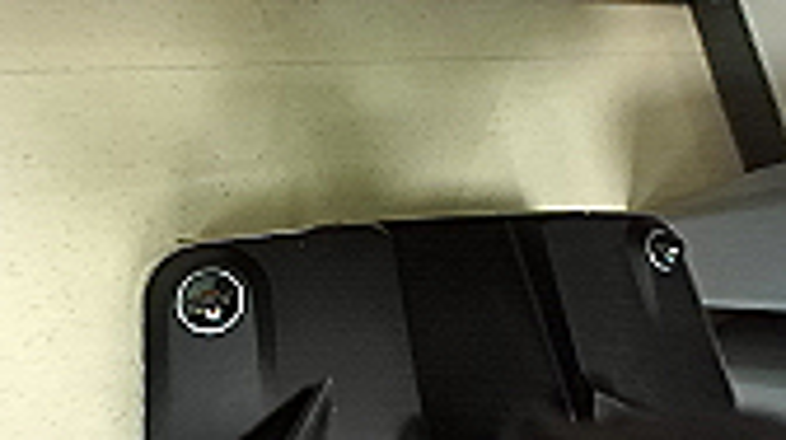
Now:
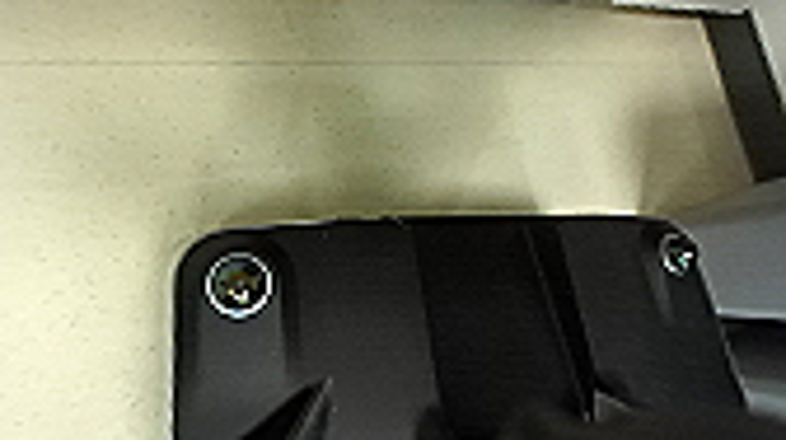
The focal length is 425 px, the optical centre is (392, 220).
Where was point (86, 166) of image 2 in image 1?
[60, 177]
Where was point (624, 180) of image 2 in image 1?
[613, 172]
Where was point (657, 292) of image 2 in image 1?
[643, 289]
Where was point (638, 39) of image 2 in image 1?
[624, 29]
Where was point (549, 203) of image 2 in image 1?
[538, 199]
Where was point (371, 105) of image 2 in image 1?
[354, 104]
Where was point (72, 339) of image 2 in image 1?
[51, 355]
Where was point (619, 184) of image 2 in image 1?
[608, 177]
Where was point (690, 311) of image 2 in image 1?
[678, 307]
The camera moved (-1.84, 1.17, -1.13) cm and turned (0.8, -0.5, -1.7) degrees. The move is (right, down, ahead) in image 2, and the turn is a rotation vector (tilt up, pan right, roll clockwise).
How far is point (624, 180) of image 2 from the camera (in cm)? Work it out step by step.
Same point in image 1: (613, 172)
Lens distortion: small
With the camera's turn undone = (613, 172) rotated by (-0.8, 0.5, 1.7) degrees = (619, 184)
Disparity in x = 619 − 624 = -5 px, too small to triangulate
Depth by eye ≈ 98.8 cm
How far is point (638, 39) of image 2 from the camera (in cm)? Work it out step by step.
Same point in image 1: (624, 29)
Lens distortion: small
With the camera's turn undone = (624, 29) rotated by (-0.8, 0.5, 1.7) degrees = (633, 42)
Disparity in x = 633 − 638 = -5 px, too small to triangulate
Depth by eye ≈ 109.6 cm
